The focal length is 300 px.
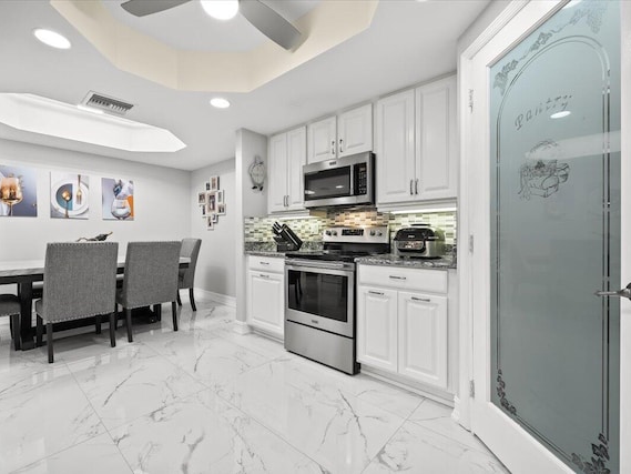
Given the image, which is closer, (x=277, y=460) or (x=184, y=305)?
(x=277, y=460)

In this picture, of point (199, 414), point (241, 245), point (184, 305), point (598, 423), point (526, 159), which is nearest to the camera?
point (598, 423)

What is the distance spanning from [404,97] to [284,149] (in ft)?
4.61

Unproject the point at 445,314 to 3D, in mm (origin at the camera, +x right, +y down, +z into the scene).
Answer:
(805, 483, 1877)

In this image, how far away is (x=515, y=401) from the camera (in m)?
1.40

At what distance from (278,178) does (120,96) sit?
1.61m

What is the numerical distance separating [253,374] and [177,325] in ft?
5.33

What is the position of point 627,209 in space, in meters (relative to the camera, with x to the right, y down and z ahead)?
(0.89, -0.08, 0.87)

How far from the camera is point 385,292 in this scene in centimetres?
214

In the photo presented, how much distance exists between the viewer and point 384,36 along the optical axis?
1790 millimetres

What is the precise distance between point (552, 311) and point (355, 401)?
1272mm

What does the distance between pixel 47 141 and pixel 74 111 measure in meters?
0.52

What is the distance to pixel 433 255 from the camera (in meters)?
2.15

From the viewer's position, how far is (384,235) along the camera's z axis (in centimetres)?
271

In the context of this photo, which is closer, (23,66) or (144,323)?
(23,66)

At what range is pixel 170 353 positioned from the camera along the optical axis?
2.68m

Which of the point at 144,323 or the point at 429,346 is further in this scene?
the point at 144,323

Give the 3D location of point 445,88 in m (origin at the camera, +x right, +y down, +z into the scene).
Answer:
(0.93, -1.07, 2.17)

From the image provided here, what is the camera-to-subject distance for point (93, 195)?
4.35 metres

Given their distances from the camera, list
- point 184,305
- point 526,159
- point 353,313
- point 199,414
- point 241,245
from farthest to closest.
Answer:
point 184,305
point 241,245
point 353,313
point 199,414
point 526,159

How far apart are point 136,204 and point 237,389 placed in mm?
3954

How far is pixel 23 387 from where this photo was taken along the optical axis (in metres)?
2.02

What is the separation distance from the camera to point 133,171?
475cm
